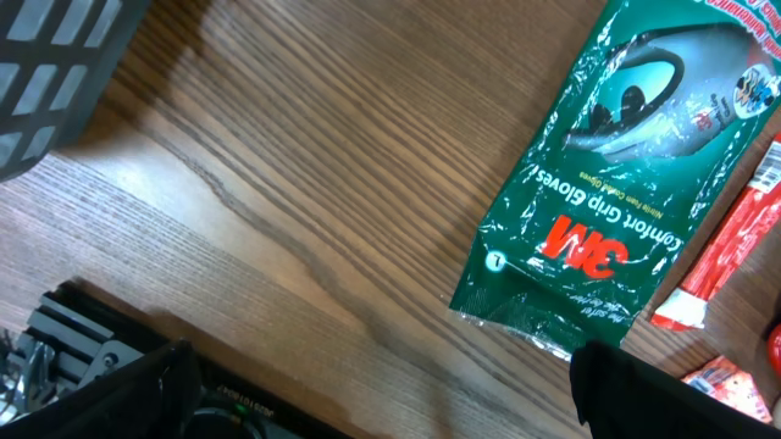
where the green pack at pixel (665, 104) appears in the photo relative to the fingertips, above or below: above
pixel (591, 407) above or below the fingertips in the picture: below
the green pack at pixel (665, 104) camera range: 236 millimetres
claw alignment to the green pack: right by 166 millimetres and up by 31 millimetres
